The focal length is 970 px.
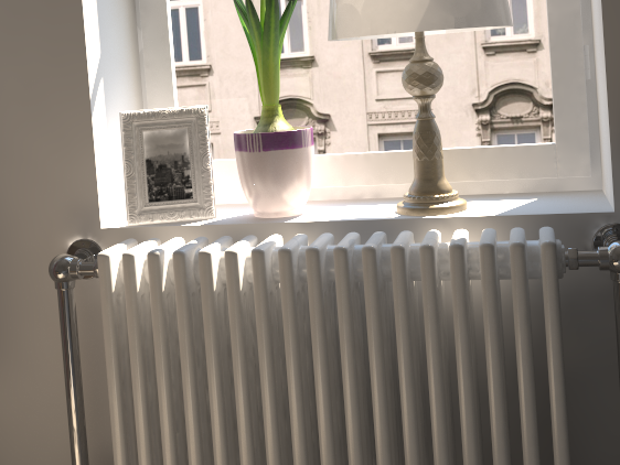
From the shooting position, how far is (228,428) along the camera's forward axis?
1780mm

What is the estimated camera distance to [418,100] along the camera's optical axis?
5.89 feet

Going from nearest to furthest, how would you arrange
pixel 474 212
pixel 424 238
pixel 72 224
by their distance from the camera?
pixel 424 238, pixel 474 212, pixel 72 224

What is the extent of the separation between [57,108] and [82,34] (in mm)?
154

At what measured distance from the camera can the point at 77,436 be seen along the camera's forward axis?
1868mm

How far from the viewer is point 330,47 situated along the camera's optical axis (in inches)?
78.4

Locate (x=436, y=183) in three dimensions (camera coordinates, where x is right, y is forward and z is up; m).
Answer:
(0.23, 1.80, 0.09)

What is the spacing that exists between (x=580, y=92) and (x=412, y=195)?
402 millimetres

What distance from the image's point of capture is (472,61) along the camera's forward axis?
6.36 feet

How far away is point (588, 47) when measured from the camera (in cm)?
189

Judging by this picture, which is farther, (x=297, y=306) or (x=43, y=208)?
(x=43, y=208)

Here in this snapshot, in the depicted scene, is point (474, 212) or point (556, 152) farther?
point (556, 152)

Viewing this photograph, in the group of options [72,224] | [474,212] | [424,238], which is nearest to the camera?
[424,238]

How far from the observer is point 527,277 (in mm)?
1625

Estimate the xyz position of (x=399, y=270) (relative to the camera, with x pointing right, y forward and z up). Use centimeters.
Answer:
(15, 162, -6)

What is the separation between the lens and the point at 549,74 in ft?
6.27

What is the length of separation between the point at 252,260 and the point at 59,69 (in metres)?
0.56

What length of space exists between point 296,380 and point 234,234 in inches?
12.2

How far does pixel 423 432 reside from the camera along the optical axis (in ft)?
5.74

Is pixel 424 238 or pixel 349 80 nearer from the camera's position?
pixel 424 238

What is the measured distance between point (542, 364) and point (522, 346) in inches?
7.3

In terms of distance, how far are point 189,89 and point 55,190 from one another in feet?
1.21

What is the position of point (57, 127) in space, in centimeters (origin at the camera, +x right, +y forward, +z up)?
(-49, 188, 21)
